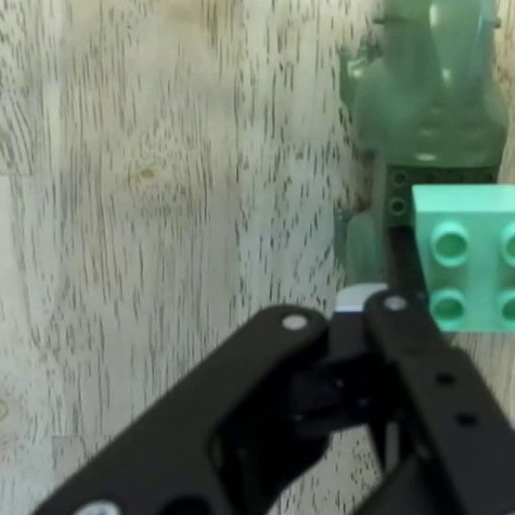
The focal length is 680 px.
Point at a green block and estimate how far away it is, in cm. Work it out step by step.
Location: (483, 223)
Edges: (482, 185), (482, 330)
Span in pixels = 330 - 185 = 145 px
Actual span ≈ 3.5 cm
Depth = focal length * actual span / span in pixels = 680 * 3.5 / 145 = 16.4 cm
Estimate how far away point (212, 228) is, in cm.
23.4
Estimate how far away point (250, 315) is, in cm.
24.5
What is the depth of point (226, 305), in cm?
24.3
